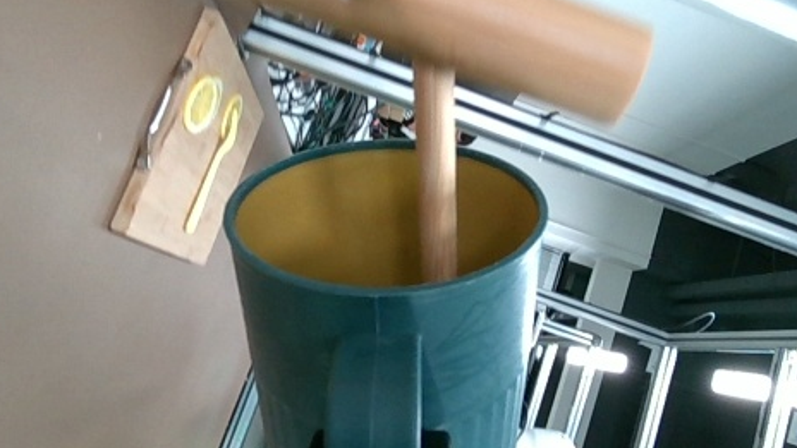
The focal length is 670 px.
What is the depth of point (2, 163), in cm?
42.4
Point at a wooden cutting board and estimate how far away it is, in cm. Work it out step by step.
Location: (160, 193)
Opposite edges: (155, 248), (234, 47)
Span in pixels = sqrt((234 - 155)^2 + (248 - 47)^2) = 216 px
Real span: about 23.9 cm
Depth = focal length * real span / span in pixels = 670 * 23.9 / 216 = 74.1 cm
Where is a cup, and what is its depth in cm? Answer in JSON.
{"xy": [373, 356], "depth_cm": 13.1}
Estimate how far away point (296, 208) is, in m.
0.18
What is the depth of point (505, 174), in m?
0.18
